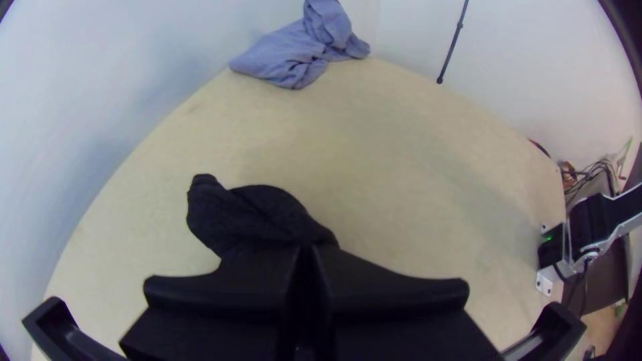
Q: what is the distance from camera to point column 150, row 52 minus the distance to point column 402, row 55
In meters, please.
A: -1.040 m
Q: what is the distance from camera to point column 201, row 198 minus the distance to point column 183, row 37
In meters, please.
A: -0.246 m
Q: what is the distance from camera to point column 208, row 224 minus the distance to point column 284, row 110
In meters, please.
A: -0.204 m
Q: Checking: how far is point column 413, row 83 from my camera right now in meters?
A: 0.370 m
